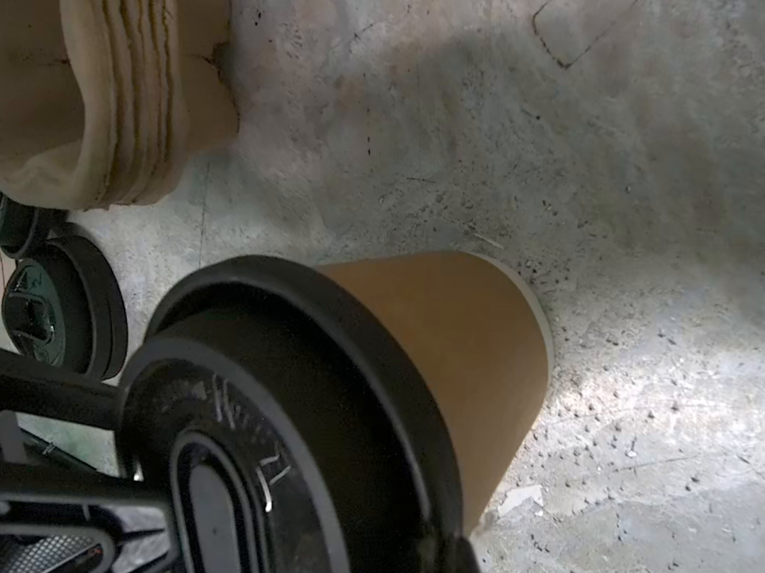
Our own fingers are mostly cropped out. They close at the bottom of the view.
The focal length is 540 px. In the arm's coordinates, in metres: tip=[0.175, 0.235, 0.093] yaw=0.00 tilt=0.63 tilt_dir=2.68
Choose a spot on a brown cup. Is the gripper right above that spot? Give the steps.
Brown cup: at (490, 386)
Going straight down, the gripper lands at: (480, 509)
Error right in the picture ≈ -0.009 m
Error up in the picture ≈ 0.015 m
Picture right, in the arm's axes = (cos(yaw), sin(yaw)) = (cos(0.00), sin(0.00)) = (1.000, 0.000)
Picture up, in the arm's axes = (-sin(yaw), cos(yaw)) = (0.000, 1.000)
Move = error right × picture right + error up × picture up = -0.009 × (1.000, 0.000) + 0.015 × (0.000, 1.000) = (-0.009, 0.015) m
New position = tip + move = (0.175, 0.235) + (-0.009, 0.015) = (0.166, 0.250) m
Length of the move = √((-0.009)² + 0.015²) = 0.017 m
Lined up (within 0.02 m)? 0.017 < 0.02, so yes
